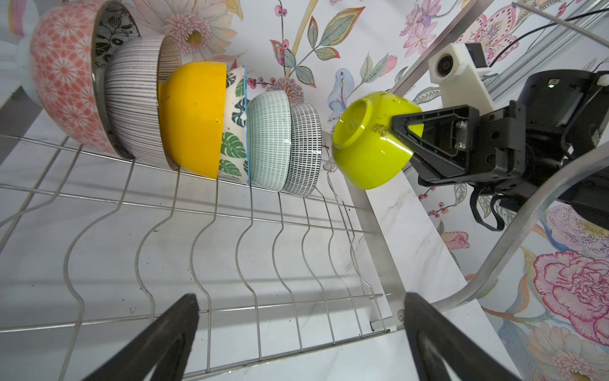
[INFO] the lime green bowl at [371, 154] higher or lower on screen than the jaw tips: Higher
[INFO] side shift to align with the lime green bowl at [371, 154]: Right 7.0 cm
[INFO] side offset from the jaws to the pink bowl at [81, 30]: Left 14.1 cm
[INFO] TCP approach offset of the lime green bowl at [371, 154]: 14.4 cm
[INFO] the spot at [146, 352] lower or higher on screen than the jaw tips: Lower
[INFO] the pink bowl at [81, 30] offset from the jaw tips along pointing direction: 10.1 cm
